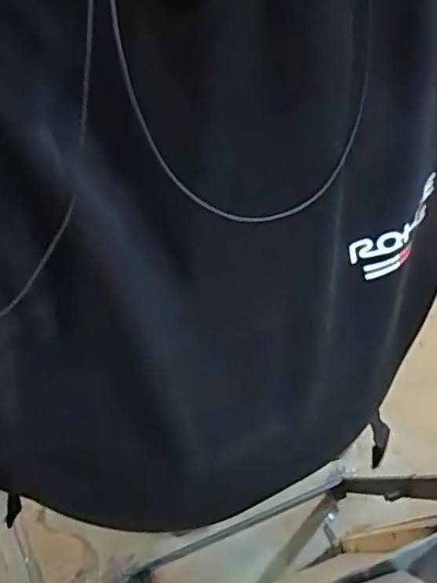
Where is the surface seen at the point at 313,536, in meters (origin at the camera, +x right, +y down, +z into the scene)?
(0.207, 0.532, 1.295)

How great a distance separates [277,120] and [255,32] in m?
0.03

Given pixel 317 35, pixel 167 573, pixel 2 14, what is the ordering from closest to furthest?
pixel 2 14 < pixel 317 35 < pixel 167 573

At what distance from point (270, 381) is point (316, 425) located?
0.06 metres

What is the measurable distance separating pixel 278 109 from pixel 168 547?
1.20 m

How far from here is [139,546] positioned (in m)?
1.26

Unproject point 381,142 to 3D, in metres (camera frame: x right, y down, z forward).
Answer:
(0.064, -0.058, 0.242)

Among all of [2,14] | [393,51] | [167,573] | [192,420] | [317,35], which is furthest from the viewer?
[167,573]

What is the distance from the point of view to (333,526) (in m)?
1.29

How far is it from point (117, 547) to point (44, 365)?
113.9cm

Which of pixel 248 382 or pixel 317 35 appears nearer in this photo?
pixel 317 35

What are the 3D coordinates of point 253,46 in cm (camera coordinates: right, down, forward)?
(1.1, -7.4, 19.3)

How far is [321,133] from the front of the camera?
221 millimetres

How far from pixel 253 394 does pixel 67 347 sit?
0.298ft

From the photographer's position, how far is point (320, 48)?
20.4 centimetres

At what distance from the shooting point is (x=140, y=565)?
1287 mm

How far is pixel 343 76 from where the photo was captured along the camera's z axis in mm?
213

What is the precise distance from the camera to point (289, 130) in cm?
21.5

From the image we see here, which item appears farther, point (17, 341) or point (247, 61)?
point (17, 341)

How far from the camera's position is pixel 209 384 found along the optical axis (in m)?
0.28

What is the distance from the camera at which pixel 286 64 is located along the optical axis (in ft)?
0.67

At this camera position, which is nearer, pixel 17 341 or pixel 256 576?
pixel 17 341

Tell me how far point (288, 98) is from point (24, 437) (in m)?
0.19
